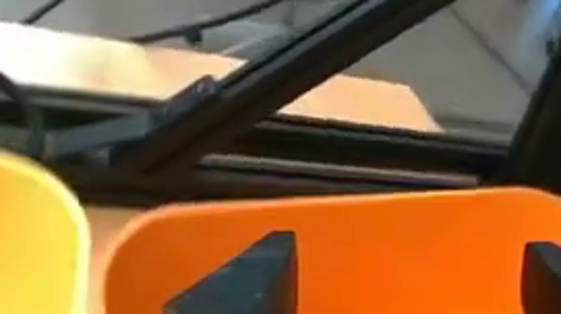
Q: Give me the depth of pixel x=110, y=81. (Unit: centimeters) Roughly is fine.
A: 40 centimeters.
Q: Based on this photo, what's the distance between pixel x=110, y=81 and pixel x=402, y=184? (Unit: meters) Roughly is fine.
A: 0.18 meters.
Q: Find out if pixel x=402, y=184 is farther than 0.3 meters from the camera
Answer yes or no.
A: Yes.
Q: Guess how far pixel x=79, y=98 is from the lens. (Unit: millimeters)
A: 353 millimeters.
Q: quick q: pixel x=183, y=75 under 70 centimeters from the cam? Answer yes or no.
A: Yes.
